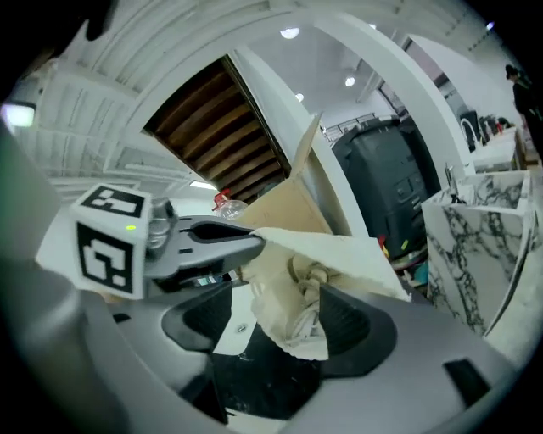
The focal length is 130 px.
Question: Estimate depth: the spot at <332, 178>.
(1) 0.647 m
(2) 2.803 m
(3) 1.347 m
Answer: (1) 0.647 m

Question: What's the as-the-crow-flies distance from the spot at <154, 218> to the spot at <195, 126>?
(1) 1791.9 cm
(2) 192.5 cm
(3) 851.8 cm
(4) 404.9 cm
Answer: (2) 192.5 cm

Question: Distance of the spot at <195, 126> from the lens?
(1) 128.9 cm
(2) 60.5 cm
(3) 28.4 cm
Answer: (1) 128.9 cm

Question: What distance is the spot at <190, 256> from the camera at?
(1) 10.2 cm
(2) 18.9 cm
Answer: (1) 10.2 cm

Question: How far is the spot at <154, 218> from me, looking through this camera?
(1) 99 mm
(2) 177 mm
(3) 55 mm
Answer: (1) 99 mm

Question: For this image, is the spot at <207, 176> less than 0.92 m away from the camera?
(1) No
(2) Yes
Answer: (1) No

